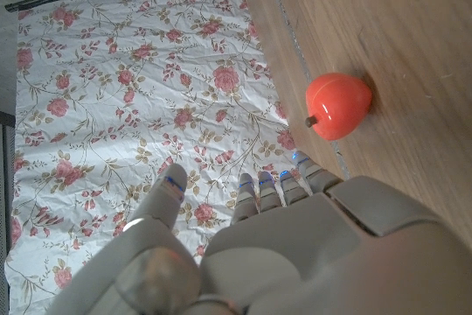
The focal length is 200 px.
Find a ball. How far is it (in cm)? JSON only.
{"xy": [338, 104], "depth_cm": 16.7}
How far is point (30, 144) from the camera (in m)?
0.598
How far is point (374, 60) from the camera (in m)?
0.167
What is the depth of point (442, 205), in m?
0.143
